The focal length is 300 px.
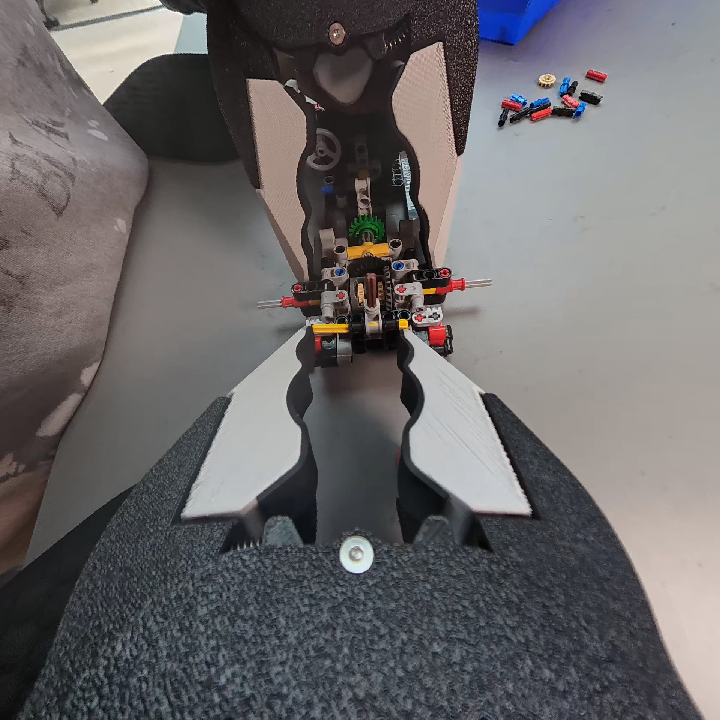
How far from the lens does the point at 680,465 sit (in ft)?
0.454

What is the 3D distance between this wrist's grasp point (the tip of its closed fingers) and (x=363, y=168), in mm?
112

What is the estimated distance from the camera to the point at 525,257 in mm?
191

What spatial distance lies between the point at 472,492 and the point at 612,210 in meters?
0.230

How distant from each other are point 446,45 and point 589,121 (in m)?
0.189

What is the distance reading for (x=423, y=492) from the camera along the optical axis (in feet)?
0.230

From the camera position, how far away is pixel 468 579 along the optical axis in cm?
4.9

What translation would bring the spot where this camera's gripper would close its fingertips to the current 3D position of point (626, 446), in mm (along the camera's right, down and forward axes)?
(127, 55, -9)

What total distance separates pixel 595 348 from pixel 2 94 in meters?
0.339

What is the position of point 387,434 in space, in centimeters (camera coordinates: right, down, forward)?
(1.5, 3.9, 15.9)

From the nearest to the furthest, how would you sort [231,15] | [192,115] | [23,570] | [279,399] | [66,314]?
[279,399]
[231,15]
[23,570]
[66,314]
[192,115]

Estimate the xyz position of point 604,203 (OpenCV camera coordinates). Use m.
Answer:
(0.162, -0.104, 0.200)

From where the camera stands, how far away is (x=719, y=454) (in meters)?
0.138

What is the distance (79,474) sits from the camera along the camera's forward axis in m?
0.169

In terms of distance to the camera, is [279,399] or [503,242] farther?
[503,242]

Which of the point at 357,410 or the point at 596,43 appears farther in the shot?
the point at 596,43

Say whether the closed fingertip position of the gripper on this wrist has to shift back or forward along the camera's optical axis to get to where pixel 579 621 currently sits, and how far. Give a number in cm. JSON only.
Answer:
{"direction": "back", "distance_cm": 10.8}

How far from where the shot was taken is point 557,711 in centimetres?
3.7

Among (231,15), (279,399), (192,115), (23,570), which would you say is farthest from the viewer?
(192,115)

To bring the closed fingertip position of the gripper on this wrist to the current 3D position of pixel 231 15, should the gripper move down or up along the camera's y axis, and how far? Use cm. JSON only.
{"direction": "up", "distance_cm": 11.6}

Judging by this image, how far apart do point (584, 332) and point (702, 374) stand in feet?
0.181

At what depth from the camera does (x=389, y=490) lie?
149mm

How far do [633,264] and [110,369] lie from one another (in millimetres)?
330

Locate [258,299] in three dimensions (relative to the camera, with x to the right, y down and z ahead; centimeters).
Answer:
(-6.8, -4.1, 20.2)

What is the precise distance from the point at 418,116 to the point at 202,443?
0.154 metres

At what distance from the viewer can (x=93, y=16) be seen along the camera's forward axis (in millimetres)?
2121

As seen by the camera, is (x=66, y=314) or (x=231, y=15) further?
(x=66, y=314)
